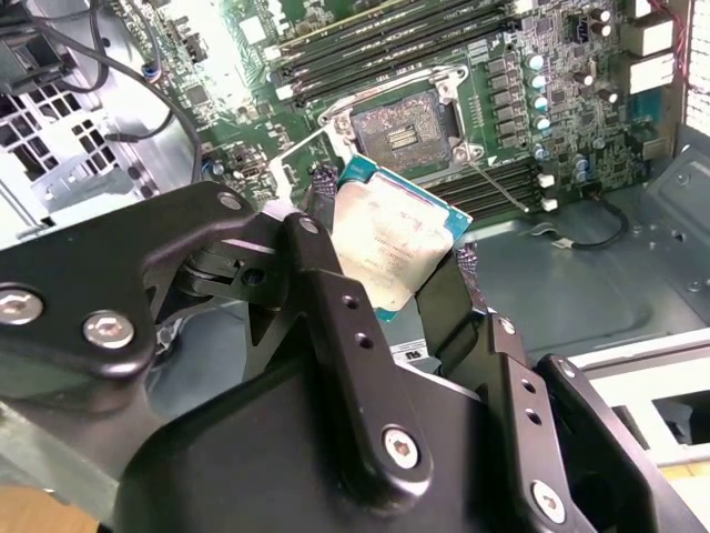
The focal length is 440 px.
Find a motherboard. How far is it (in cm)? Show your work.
Position in the image: (462, 94)
Endpoints: (184, 109), (660, 109)
Size in the image = 660 - 184 = 476 px
Real size: about 31.3 cm
Distance from the camera = focal length * real size / size in the image = 440 * 31.3 / 476 = 28.9 cm
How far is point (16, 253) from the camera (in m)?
0.064
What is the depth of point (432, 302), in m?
0.147
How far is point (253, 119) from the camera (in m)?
0.302
